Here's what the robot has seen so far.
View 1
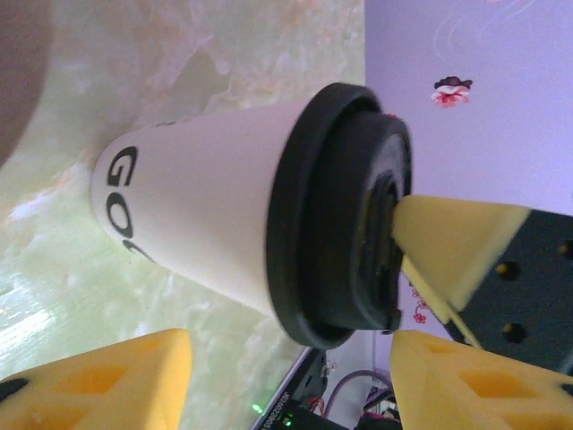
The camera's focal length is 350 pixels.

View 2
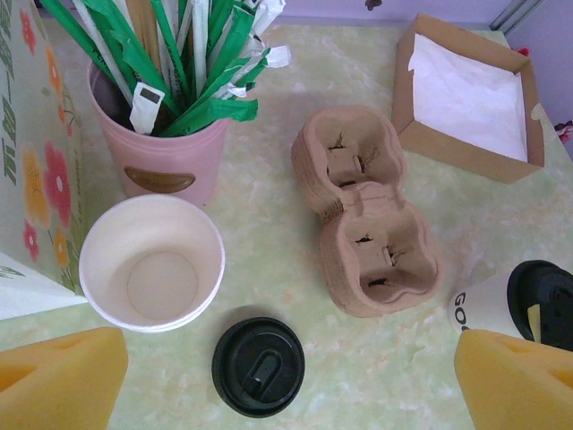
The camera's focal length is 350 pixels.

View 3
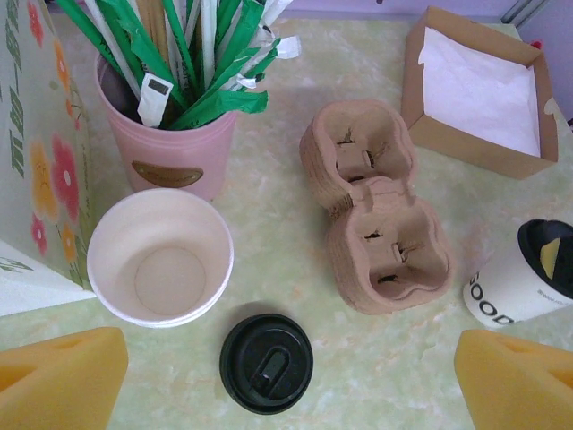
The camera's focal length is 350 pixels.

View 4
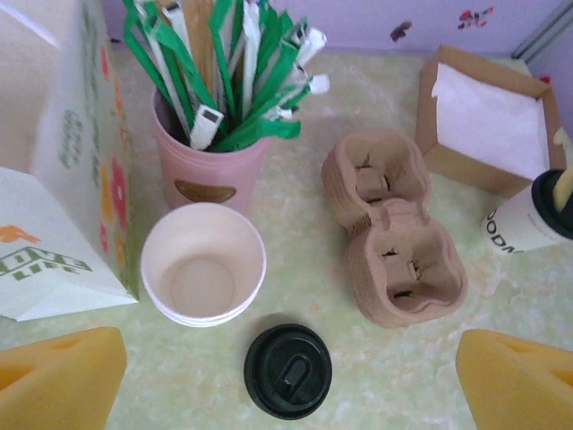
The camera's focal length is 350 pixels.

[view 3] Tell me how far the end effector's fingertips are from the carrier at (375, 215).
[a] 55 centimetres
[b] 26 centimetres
b
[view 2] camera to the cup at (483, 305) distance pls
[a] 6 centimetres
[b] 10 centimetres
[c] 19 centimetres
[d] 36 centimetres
d
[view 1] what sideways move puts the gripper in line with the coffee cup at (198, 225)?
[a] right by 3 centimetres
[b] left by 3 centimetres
b
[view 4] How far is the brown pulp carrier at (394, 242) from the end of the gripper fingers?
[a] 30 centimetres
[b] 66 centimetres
a
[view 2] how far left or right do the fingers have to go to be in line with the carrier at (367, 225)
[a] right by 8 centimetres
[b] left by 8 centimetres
a
